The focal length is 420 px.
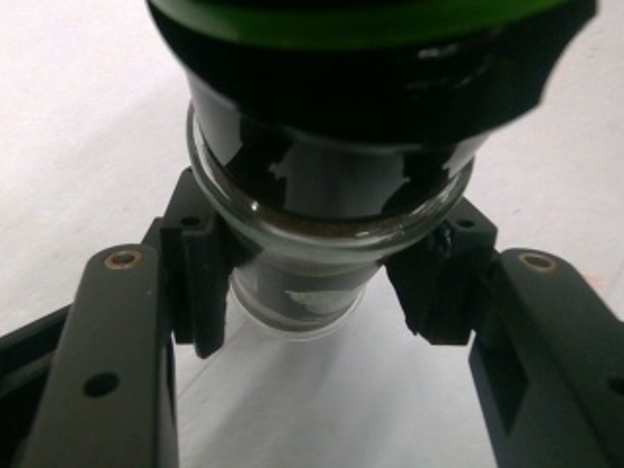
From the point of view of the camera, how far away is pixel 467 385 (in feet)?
0.474

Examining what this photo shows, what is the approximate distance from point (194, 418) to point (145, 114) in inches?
4.80

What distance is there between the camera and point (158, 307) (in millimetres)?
63

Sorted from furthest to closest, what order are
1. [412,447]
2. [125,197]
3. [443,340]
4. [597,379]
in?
1. [125,197]
2. [412,447]
3. [443,340]
4. [597,379]

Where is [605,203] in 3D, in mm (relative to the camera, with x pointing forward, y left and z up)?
(179, -118, 12)

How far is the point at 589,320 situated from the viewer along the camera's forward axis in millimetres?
64

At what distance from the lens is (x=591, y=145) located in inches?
7.50

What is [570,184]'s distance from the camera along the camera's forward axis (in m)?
0.181

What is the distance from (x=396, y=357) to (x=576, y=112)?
0.141 metres

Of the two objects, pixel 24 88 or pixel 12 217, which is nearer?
pixel 12 217

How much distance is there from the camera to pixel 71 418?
0.142ft

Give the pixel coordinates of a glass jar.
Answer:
[324,195]

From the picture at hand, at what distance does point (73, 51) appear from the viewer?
18.3 centimetres

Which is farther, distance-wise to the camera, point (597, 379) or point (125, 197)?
point (125, 197)

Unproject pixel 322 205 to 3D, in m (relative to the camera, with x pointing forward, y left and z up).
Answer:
(0.058, -0.001, 0.004)

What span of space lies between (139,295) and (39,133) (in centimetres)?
14.1

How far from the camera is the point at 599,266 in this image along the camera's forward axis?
16.8 cm

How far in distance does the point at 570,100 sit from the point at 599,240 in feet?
0.226
